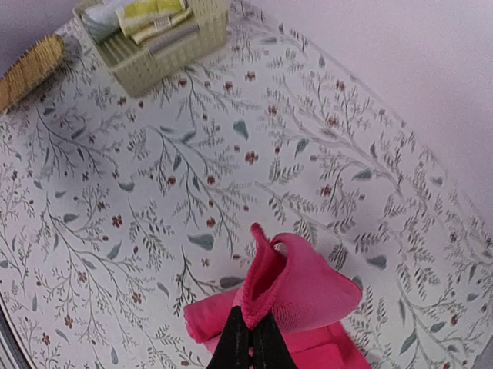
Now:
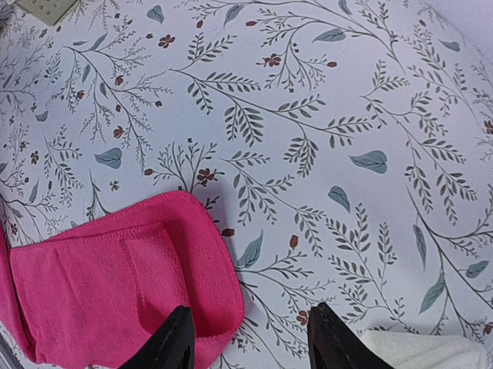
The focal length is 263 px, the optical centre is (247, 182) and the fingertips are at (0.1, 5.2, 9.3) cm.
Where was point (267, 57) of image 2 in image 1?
[323, 186]
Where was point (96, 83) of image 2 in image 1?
[188, 175]
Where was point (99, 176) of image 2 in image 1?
[191, 253]
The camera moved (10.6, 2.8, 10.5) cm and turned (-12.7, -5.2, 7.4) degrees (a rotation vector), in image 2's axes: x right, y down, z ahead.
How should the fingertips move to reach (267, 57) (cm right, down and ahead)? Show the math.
Match in image 1: (323, 186)
Lens distortion: noticeable, but triangulation still works here
Without the rotation = (323, 186) rotated by (12.7, 5.2, -7.4) degrees = (348, 114)
Shift in x = 348 - 267 = 81 px
Pixels from centre = 348 - 247 = 101 px
Depth = (focal length * move right - pixels from centre * move ahead) / shift = (263 * 10.6 - 101 * 10.5) / 81 = (2787.8 - 1060.5) / 81 = 1727.3 / 81 = 21.3 cm
Right of the camera ≈ 1.8 cm
Down from the camera ≈ -11.0 cm
Offset = (right, down, depth) - fingertips = (1.8, -11.0, 21.3) - (0.1, 5.2, 9.3) = (1.7, -16.2, 12.0) cm
Between the fingers? no
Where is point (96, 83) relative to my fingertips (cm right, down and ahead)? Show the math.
Match in image 1: (188, 175)
Lens distortion: too large to triangulate
Depth by eye ≈ 23.0 cm
Right of the camera ≈ -15.8 cm
Down from the camera ≈ -10.4 cm
Offset = (right, down, depth) - fingertips = (-15.8, -10.4, 23.0) - (0.1, 5.2, 9.3) = (-15.9, -15.6, 13.7) cm
Between the fingers? no
